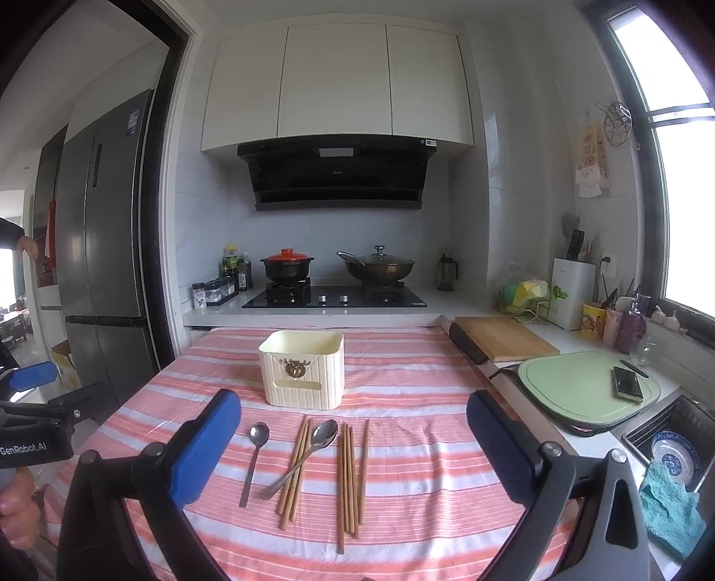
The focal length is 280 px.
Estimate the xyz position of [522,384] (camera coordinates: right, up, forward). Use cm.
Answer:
(33.7, -15.0, 45.5)

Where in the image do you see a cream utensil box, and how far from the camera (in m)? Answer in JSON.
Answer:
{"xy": [304, 369], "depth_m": 0.503}

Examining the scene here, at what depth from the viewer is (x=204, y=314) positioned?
3.238 feet

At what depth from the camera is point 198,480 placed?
2.71 inches

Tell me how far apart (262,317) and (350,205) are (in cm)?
77.5

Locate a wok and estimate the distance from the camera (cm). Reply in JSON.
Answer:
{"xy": [378, 267], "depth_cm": 112.0}

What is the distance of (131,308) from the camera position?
2.970ft

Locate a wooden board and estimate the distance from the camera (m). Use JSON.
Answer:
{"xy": [502, 342], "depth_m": 0.652}

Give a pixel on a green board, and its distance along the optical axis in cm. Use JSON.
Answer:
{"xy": [576, 393], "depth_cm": 38.6}

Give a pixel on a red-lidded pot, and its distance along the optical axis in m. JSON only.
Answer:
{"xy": [287, 264], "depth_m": 1.175}

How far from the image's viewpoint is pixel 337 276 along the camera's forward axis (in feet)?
5.02

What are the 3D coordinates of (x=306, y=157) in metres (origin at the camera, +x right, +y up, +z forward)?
(-0.220, 0.726, 1.160)

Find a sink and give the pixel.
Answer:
[670, 447]

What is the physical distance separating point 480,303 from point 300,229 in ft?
3.30

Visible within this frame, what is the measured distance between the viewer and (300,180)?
1.25 metres

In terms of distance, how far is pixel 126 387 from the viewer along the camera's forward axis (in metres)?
1.00

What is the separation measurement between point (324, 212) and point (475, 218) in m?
0.80

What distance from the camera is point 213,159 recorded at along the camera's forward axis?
3.672 ft

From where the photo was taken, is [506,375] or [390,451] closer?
[390,451]

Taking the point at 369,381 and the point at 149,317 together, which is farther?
the point at 149,317

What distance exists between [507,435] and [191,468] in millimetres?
106

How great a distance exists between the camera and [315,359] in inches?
19.56

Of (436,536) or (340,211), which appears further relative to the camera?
(340,211)
